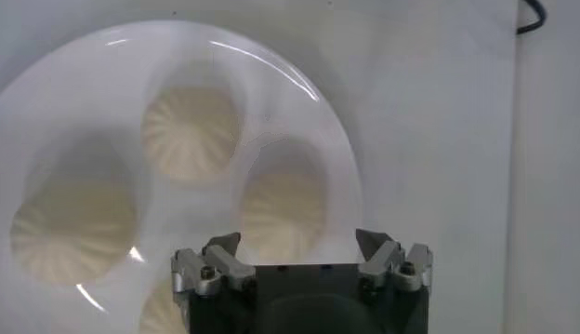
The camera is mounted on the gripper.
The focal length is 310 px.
proximity winner the surface at (474, 251) vs the surface at (263, 247): the surface at (263, 247)
the surface at (329, 324) range from camera: 12.5 cm
estimated depth of the surface at (257, 181): 29.3 cm
measured depth of the surface at (254, 259): 29.1 cm
the surface at (532, 57) distance to camera: 37.2 cm
